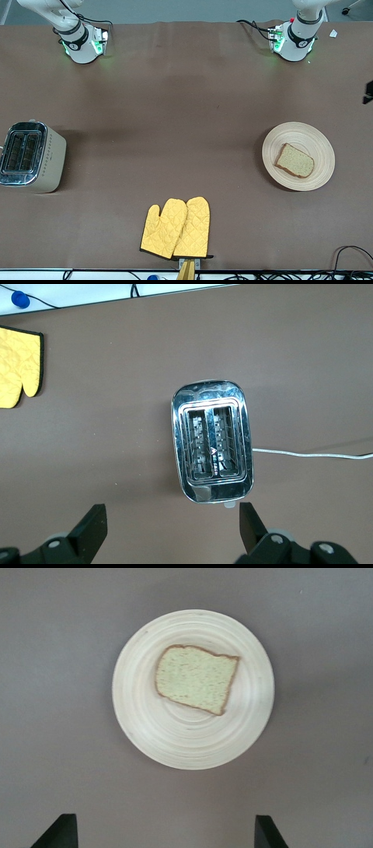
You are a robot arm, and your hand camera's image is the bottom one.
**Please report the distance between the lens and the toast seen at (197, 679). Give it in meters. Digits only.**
0.570

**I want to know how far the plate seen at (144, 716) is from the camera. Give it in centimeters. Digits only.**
59.3

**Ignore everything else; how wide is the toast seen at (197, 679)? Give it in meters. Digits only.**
0.143

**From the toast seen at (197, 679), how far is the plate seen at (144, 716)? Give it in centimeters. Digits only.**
12.6

